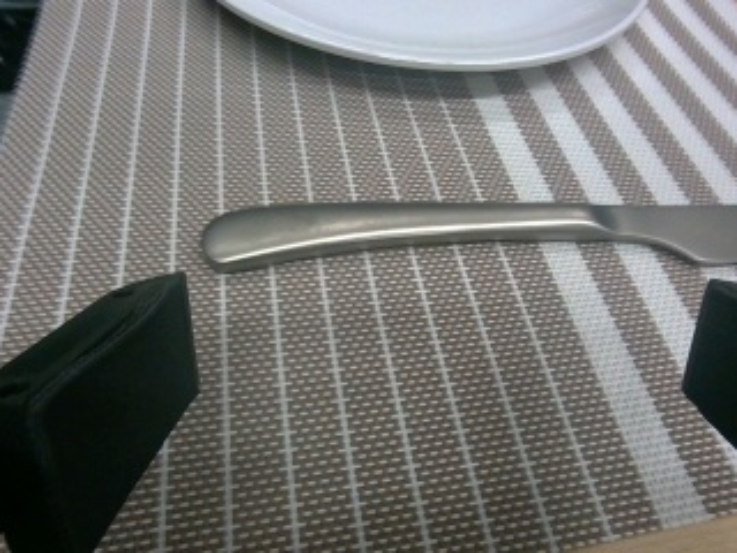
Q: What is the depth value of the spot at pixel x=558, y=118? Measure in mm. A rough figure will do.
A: approx. 177 millimeters
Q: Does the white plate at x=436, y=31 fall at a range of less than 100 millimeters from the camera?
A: no
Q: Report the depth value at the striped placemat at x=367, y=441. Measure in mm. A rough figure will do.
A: approx. 112 millimeters
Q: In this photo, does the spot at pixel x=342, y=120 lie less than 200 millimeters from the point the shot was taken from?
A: yes
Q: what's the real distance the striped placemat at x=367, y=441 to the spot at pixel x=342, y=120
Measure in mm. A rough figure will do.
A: approx. 108 millimeters
